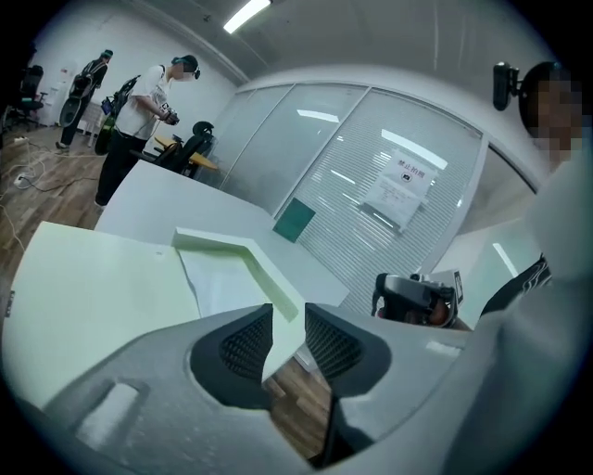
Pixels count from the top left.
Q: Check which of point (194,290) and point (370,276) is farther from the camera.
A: Point (370,276).
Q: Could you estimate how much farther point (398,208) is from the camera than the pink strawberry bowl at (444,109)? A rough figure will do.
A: Pink strawberry bowl not visible.
